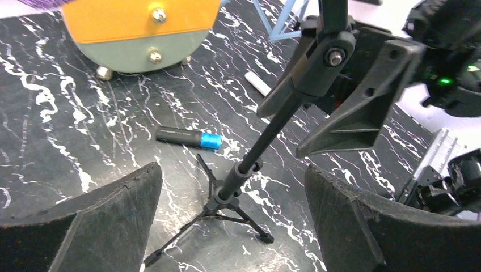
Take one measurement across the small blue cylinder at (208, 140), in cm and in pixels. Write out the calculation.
Physical size ≈ 3.3 cm
Edges: (201, 139), (220, 142)
Size in pixels = sqrt((220 - 201)^2 + (142 - 139)^2) = 19 px
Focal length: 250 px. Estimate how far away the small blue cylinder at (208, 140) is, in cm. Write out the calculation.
Distance = focal length * physical size / size in pixels = 250 * 3.3 / 19 = 43.4 cm
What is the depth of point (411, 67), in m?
0.189
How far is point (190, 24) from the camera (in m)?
0.406
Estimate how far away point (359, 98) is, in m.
0.205
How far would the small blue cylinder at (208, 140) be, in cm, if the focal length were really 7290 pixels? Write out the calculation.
Distance = focal length * physical size / size in pixels = 7290 * 3.3 / 19 = 1266.2 cm
